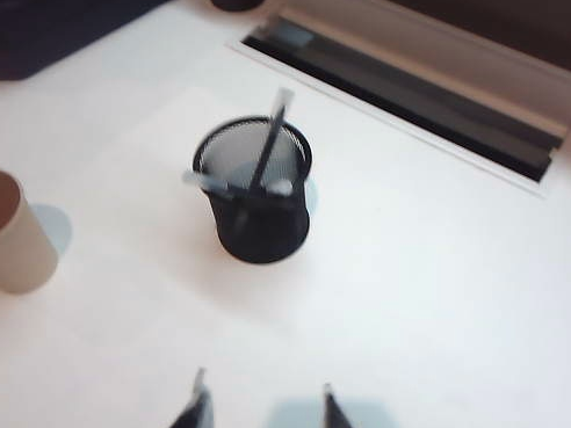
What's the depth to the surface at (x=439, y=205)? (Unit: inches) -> 19.1 in.
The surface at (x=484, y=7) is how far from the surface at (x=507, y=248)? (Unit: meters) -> 0.260 m.
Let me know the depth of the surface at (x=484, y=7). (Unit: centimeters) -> 53.7 cm.
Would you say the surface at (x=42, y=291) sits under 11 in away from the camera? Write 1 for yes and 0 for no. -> 0
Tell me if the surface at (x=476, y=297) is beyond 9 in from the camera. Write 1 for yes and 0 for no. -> 1
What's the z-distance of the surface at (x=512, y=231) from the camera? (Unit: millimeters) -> 465 mm.
